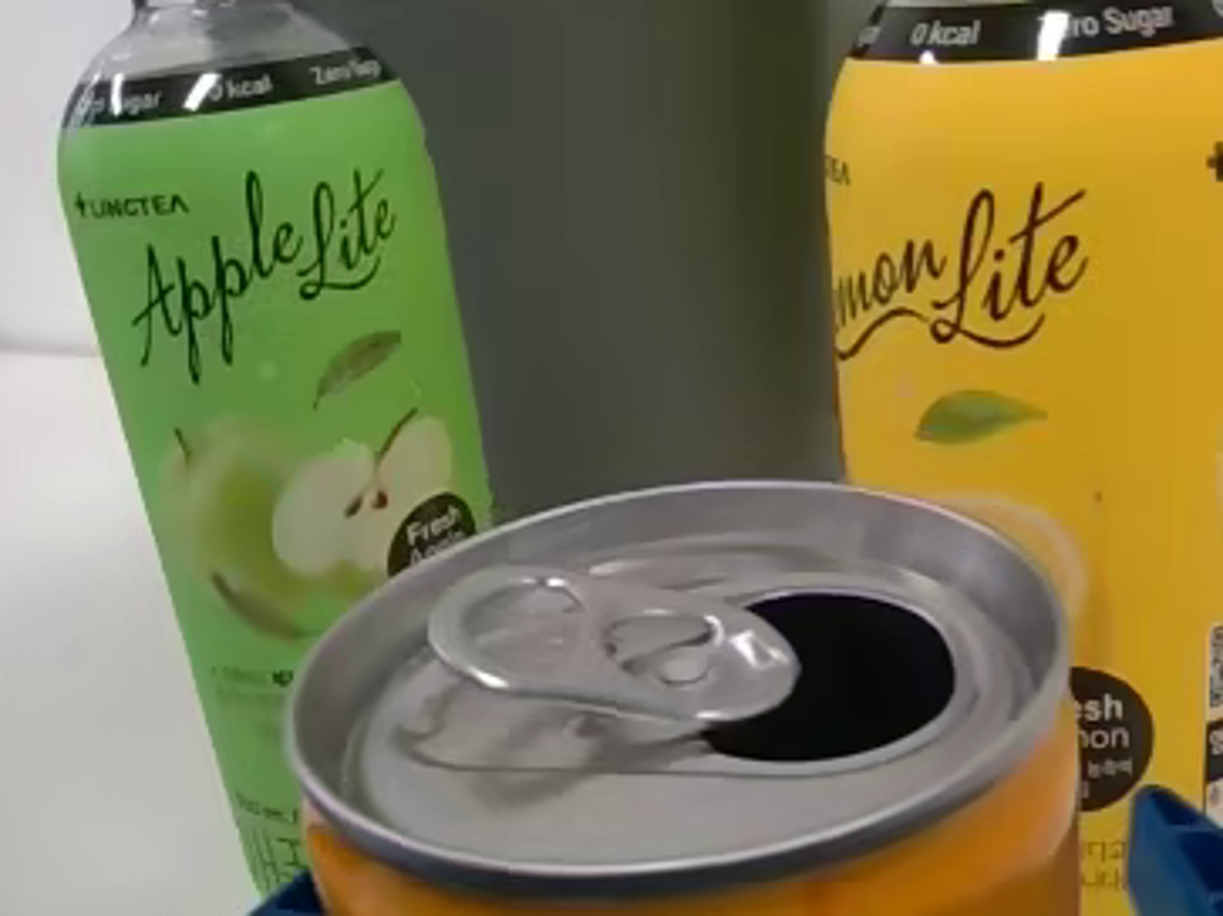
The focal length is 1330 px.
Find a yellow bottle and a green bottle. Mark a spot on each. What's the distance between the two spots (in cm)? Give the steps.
Yellow bottle: at (1079, 207), depth ≈ 14.4 cm
Green bottle: at (257, 244), depth ≈ 21.5 cm
Gap across the image ≈ 11.8 cm
Depth gap = 21.5 - 14.4 = 7.1 cm
Straight-line distance = sqrt(gap across the image^2 + depth gap^2) = sqrt(11.8^2 + 7.1^2) = 13.8 cm
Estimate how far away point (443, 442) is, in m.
0.245
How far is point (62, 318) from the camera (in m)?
0.734
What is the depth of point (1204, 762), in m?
0.170
